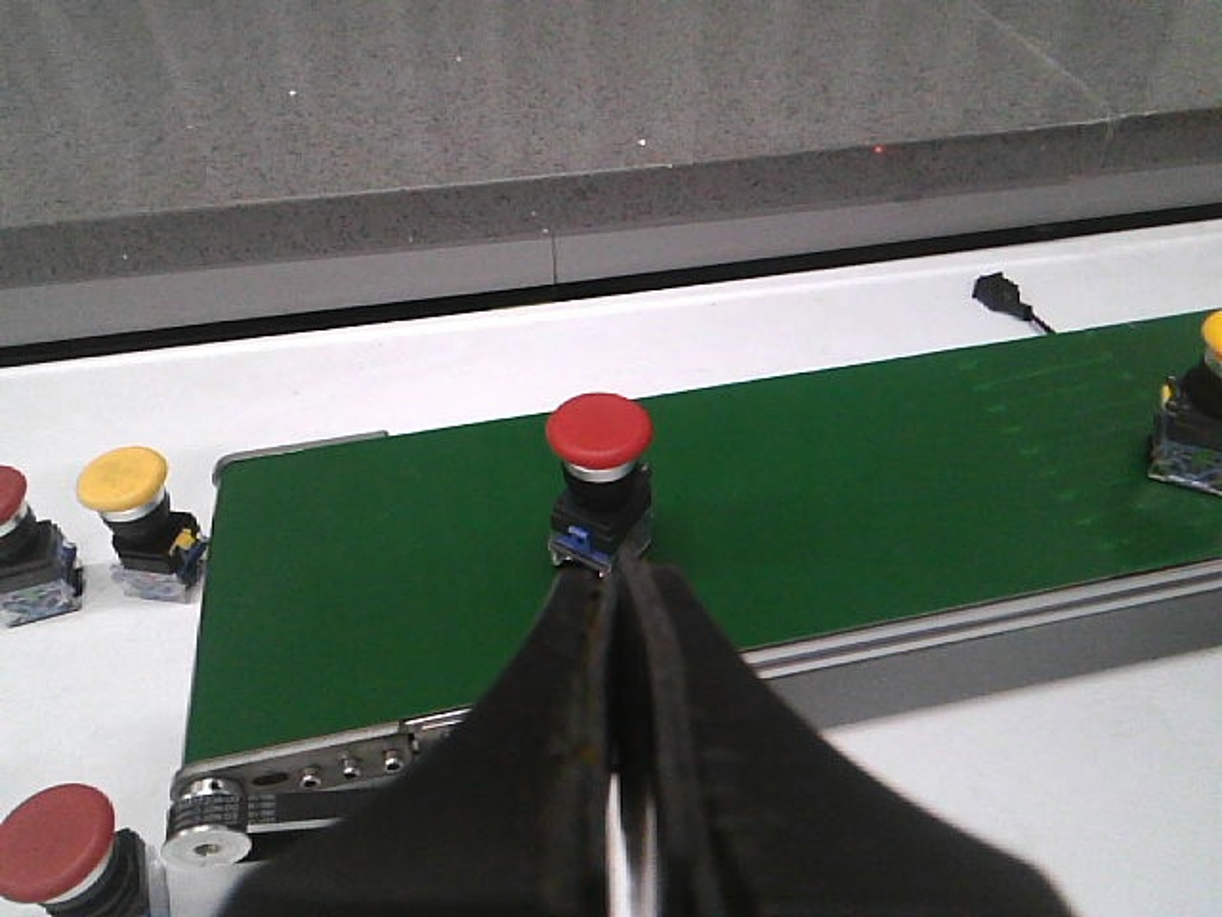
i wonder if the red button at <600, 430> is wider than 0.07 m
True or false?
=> false
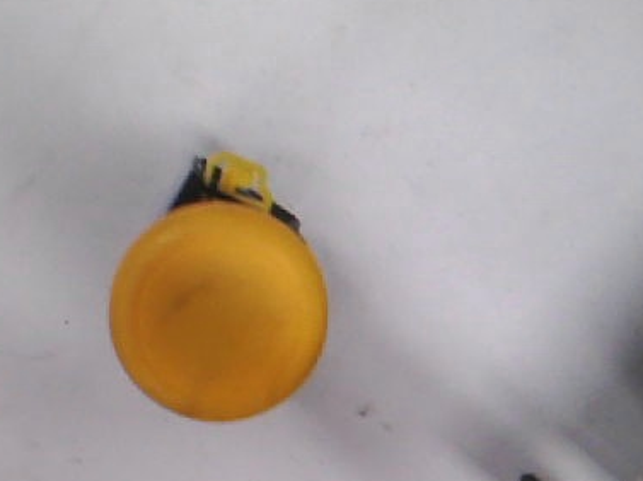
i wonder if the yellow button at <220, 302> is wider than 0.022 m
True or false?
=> true
